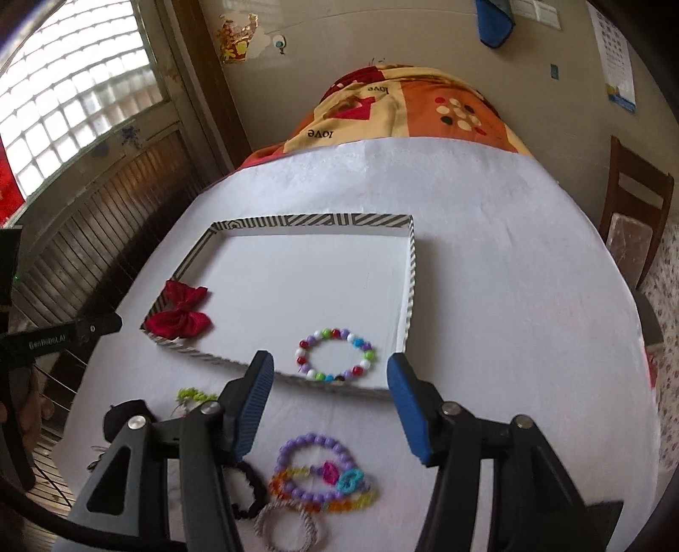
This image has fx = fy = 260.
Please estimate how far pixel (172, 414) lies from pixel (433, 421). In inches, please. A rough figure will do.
Somewhere around 11 in.
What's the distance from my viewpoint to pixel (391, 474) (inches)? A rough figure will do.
Estimated at 7 in.
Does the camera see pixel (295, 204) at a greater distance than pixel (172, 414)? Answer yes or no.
Yes
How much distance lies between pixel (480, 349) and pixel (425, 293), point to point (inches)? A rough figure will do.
About 4 in apart.
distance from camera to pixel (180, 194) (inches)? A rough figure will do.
Depth: 25 in.
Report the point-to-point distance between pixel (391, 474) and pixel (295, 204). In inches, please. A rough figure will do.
About 16 in.
